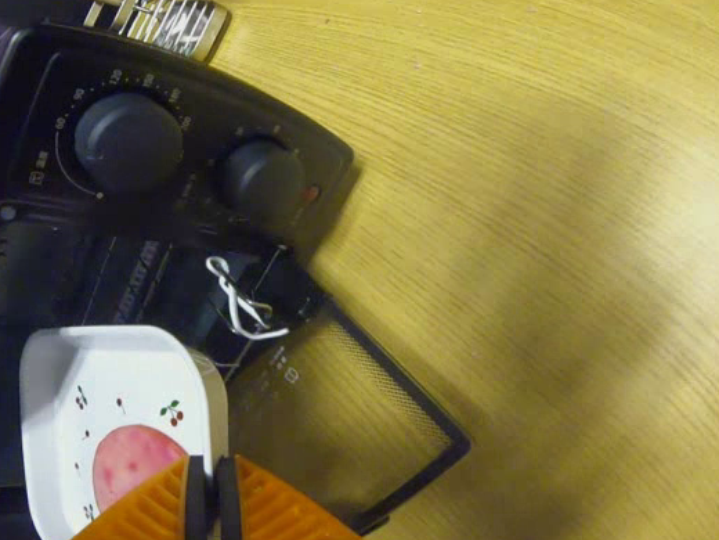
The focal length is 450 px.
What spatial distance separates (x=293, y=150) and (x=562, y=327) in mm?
152

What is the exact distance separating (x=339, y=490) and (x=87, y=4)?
0.76 meters

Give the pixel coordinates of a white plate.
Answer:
(96, 389)

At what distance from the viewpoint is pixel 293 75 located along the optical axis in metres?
0.30

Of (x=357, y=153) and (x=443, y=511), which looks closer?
(x=443, y=511)

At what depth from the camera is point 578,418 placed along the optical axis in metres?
0.18

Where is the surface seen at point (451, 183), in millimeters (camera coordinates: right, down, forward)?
(49, -50, 228)

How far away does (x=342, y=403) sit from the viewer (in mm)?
253

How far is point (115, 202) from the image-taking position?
14.6 cm

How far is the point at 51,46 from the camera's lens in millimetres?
97

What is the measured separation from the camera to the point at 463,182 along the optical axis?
8.80 inches

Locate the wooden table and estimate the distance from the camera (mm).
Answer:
(564, 176), 193 mm

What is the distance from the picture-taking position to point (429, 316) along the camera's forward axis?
0.754 ft

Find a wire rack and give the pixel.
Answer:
(163,11)

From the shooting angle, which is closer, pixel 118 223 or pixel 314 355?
pixel 118 223

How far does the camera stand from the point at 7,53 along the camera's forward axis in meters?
0.09

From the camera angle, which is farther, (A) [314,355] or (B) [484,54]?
(A) [314,355]

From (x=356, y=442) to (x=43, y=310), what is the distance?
0.607 ft

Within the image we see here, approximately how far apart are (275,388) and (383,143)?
0.19m

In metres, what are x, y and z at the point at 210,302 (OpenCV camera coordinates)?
(-0.075, 0.019, 0.221)

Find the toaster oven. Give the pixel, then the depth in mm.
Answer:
(150,162), 136 mm
